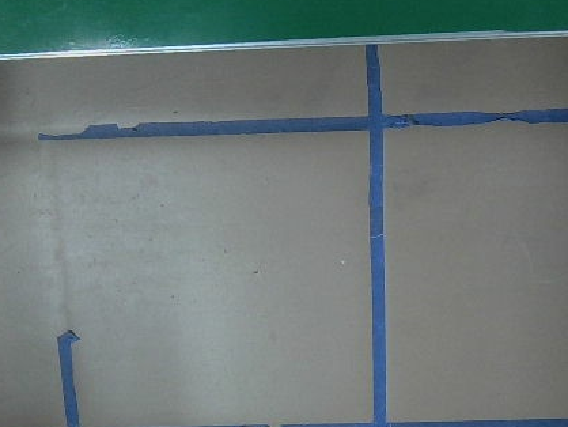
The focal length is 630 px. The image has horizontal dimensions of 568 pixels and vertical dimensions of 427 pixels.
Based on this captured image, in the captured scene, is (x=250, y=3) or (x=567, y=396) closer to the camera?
(x=250, y=3)

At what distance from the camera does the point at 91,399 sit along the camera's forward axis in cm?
51.6

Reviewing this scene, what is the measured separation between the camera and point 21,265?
50.7cm

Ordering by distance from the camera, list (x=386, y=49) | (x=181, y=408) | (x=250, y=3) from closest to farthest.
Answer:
1. (x=250, y=3)
2. (x=386, y=49)
3. (x=181, y=408)

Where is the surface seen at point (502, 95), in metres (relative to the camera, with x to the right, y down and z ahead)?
(0.160, -0.087, 0.454)

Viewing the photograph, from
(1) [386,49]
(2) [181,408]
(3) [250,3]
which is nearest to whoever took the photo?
(3) [250,3]

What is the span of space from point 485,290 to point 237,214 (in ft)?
0.657

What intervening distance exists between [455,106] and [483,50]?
1.72 inches

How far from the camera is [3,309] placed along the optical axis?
513 millimetres

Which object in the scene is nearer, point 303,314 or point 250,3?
point 250,3

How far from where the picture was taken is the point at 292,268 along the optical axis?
0.486m

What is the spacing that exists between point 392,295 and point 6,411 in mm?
327

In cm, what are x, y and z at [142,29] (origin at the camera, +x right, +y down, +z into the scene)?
(-8.6, -11.2, 39.6)

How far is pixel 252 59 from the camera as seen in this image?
46.9cm

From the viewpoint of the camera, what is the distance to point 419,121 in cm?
46.2

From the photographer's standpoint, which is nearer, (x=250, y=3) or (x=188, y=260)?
(x=250, y=3)

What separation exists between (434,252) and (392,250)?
0.106 feet

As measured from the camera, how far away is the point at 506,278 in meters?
0.470

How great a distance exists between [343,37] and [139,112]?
0.177 metres

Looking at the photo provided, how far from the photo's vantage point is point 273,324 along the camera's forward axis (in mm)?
493

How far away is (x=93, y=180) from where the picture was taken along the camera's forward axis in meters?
0.493

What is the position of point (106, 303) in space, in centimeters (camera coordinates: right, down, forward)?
(-13.8, 7.1, 50.4)

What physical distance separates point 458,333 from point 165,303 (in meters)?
0.231
